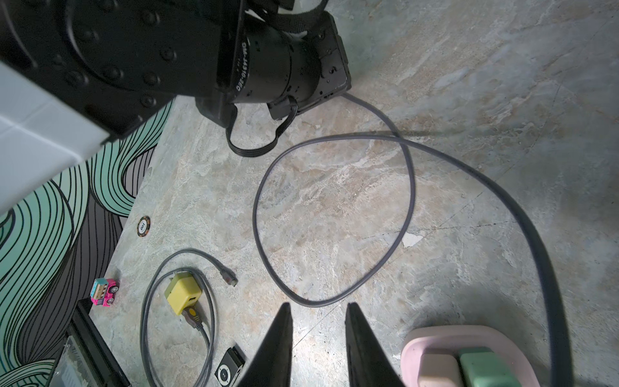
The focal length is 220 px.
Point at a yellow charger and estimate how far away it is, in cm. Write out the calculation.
Position in the image: (183, 294)
Opposite edges: (173, 278), (191, 305)
Apparent span = √((191 − 173)² + (305 − 278)²) = 32 px
True span ≈ 5.1 cm
Distance = focal length × true span ÷ apparent span = 220 × 5.1 ÷ 32 = 35.1 cm
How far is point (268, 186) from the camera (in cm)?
33.9
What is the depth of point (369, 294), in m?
0.246
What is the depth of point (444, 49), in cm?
27.0
